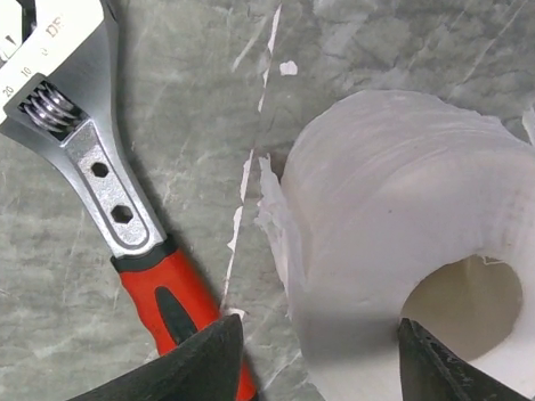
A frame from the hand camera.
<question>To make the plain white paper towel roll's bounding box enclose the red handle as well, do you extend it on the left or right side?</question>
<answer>left</answer>
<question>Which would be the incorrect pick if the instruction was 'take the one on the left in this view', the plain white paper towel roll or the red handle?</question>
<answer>the plain white paper towel roll</answer>
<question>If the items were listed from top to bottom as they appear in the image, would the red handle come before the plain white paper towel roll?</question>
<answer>no</answer>
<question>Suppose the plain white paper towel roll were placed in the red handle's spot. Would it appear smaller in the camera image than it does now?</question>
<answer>yes</answer>
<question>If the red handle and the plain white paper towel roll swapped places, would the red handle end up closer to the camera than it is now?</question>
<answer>yes</answer>
